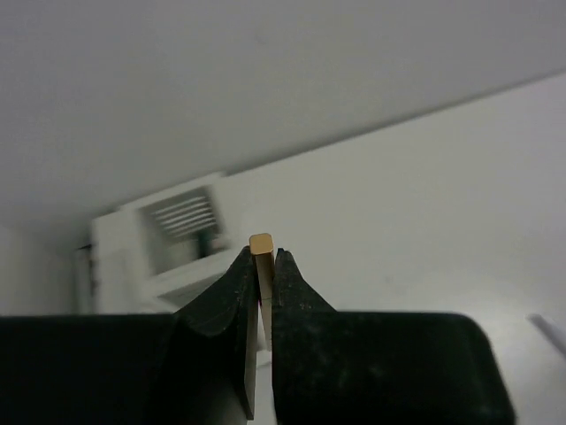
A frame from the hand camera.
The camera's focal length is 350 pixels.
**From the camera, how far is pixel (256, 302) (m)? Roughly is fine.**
0.11

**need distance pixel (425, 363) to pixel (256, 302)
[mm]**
83

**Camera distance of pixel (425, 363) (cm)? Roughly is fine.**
3

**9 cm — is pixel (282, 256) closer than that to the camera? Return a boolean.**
false

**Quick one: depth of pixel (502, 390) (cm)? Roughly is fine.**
3

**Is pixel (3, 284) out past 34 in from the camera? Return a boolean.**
false

